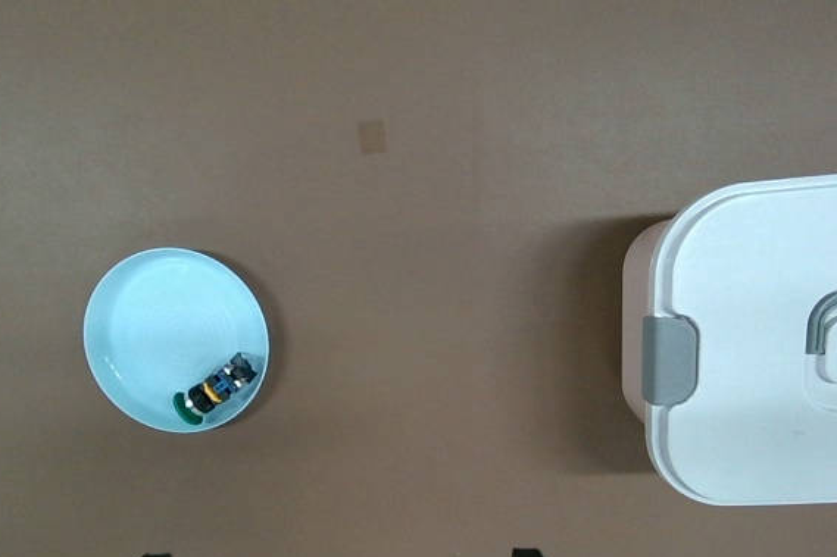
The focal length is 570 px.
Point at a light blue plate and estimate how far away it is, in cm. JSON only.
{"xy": [169, 315], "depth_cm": 56.7}
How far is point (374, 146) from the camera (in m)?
0.530
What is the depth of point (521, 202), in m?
0.534
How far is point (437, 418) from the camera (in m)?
0.579
